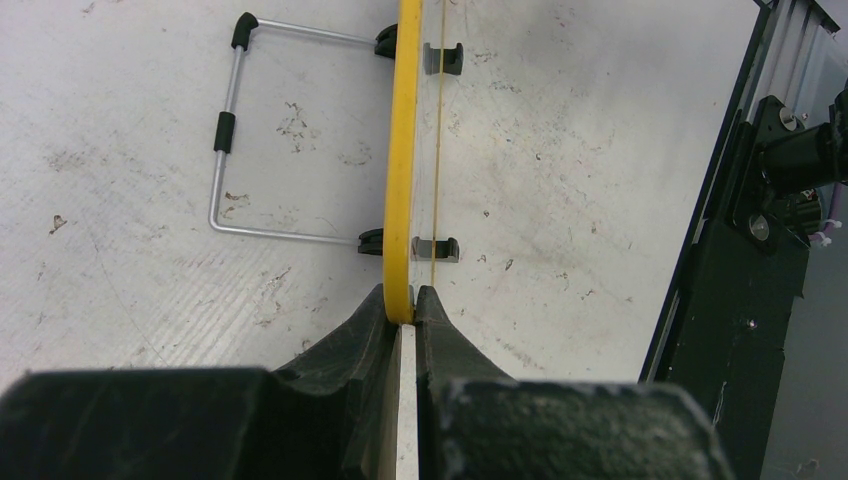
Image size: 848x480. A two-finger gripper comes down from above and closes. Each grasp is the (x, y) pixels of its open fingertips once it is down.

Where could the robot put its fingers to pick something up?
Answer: [[443, 274], [447, 227]]

